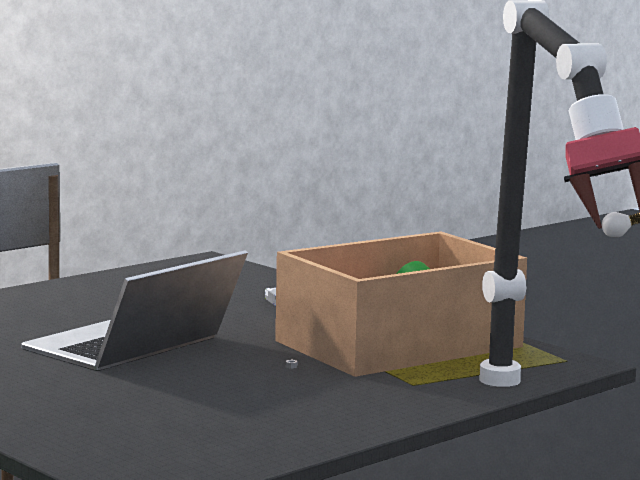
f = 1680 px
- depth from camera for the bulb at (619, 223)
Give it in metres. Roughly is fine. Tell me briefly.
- The bulb at (619, 223) sits about 2.4 meters away.
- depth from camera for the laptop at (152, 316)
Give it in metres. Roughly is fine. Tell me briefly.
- The laptop at (152, 316) sits about 3.0 meters away.
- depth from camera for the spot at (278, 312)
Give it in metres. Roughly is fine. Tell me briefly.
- The spot at (278, 312) sits about 3.1 meters away.
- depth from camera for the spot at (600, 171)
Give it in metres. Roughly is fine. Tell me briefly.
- The spot at (600, 171) sits about 2.5 meters away.
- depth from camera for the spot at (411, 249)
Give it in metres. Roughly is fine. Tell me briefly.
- The spot at (411, 249) sits about 3.2 meters away.
